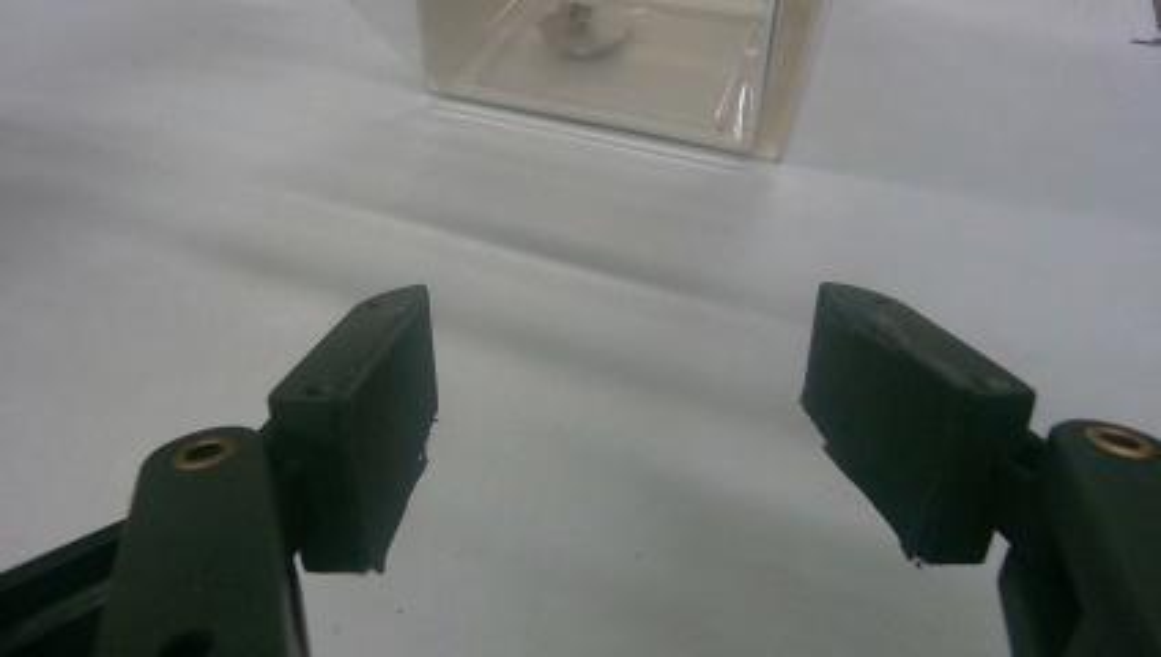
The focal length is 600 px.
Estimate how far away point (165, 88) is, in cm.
24.9
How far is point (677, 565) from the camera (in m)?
0.128
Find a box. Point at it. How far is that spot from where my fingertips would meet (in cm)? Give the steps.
Where the fingertips would meet: at (626, 362), depth ≈ 11.2 cm
Box: at (617, 67), depth ≈ 23.4 cm
Forward = object depth - fingertip depth = 23.4 - 11.2 = 12.2 cm
Right of the fingertips ≈ 0.6 cm
Down from the fingertips ≈ -11.0 cm
Distance = √(forward² + right² + down²) = √(12.2² + 0.6² + (-11.0)²) = 16.4 cm
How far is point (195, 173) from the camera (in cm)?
21.5
